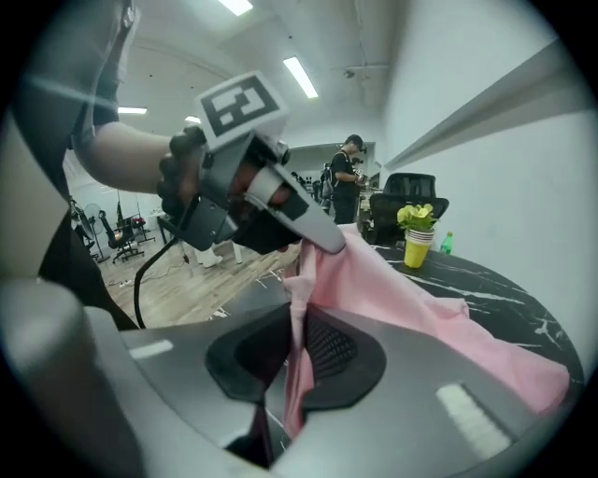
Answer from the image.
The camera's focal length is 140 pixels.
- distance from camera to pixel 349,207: 153 centimetres.
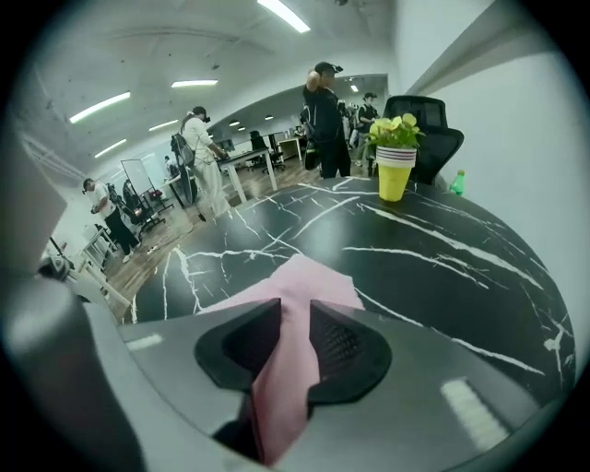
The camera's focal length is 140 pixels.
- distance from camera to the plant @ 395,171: 21 centimetres.
